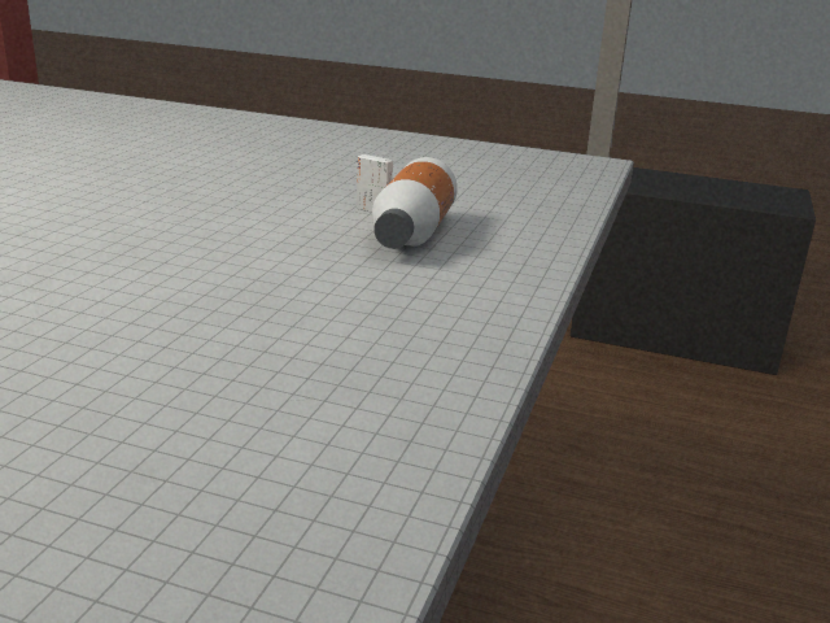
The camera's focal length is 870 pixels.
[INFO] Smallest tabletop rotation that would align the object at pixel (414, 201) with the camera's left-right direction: 76 degrees
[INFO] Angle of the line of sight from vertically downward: 65 degrees
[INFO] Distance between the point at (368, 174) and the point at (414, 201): 11.2 centimeters
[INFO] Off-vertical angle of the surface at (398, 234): 0 degrees
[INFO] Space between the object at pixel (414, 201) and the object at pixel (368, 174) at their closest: 0.5 centimeters
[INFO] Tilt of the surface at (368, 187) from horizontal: 90 degrees
